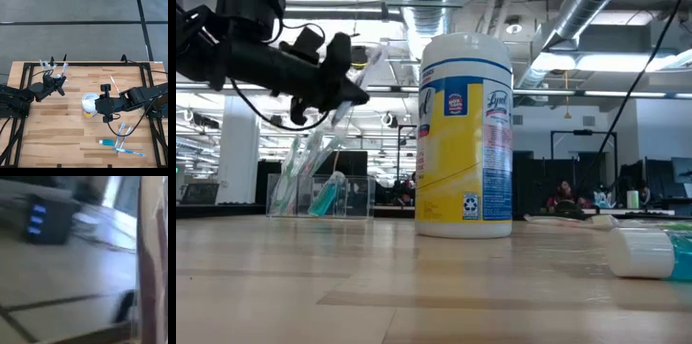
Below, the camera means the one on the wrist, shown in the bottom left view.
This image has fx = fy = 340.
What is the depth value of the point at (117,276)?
3.47 metres
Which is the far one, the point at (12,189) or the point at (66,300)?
The point at (12,189)
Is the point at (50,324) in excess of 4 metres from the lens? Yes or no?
No
